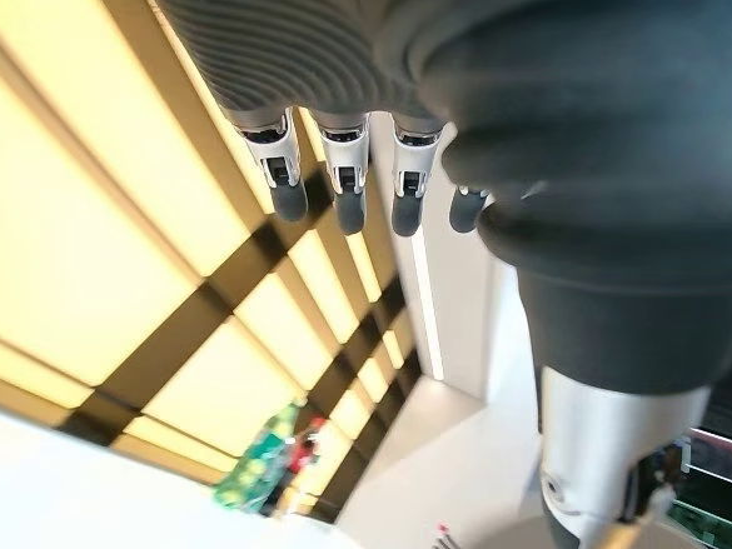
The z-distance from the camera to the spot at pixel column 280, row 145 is 12.6 cm.
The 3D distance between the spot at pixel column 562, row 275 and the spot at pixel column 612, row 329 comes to 1.3 cm.
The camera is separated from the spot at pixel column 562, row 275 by 6.4 cm.
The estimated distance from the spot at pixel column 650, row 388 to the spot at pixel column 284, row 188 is 12.7 cm.
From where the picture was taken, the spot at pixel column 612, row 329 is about 6.6 cm away.
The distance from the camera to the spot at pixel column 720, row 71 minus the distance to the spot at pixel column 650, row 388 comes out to -2.3 cm.
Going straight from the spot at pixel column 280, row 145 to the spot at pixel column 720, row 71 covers 10.6 cm.
